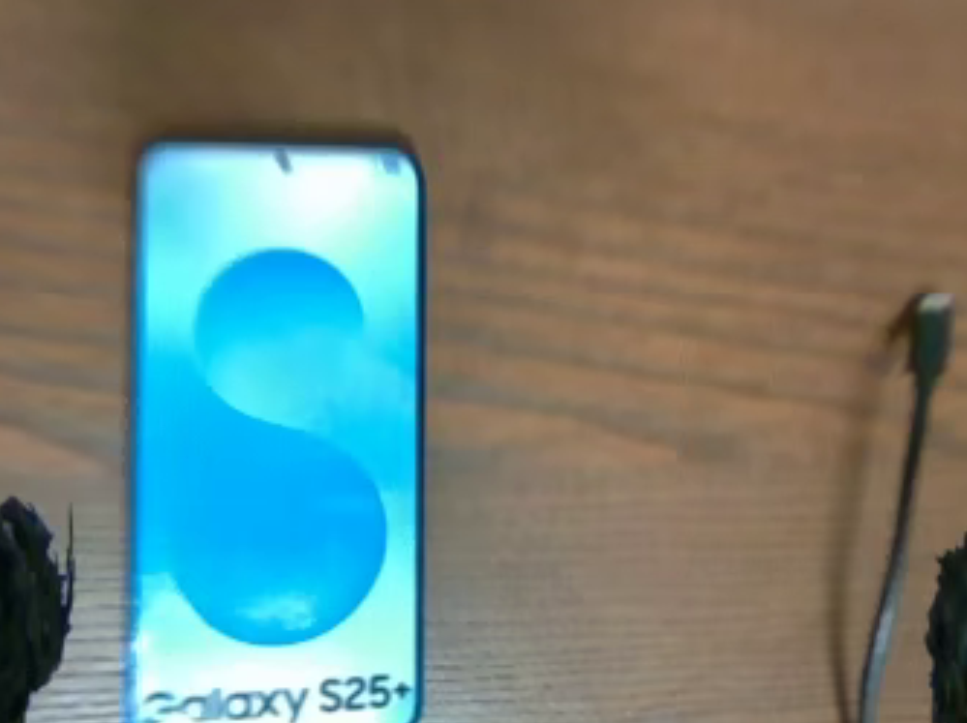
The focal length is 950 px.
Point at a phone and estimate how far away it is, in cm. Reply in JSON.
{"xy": [280, 225], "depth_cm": 24.4}
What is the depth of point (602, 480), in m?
0.273
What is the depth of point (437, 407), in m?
0.263
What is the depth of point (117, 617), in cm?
24.0
